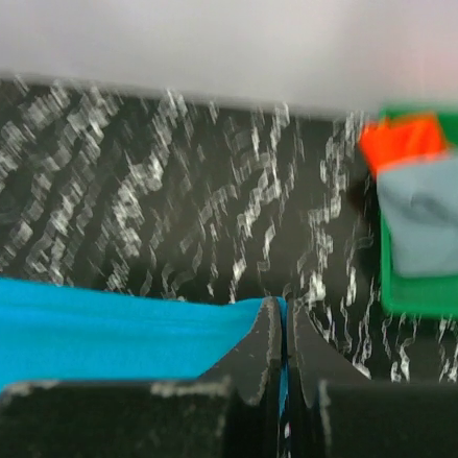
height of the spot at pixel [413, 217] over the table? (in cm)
roughly 8.2 cm
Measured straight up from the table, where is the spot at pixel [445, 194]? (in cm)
roughly 12.1 cm
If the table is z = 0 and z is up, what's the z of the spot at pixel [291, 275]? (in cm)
roughly 0.0 cm
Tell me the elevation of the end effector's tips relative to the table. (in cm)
roughly 44.3 cm
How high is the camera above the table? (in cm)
roughly 58.6 cm
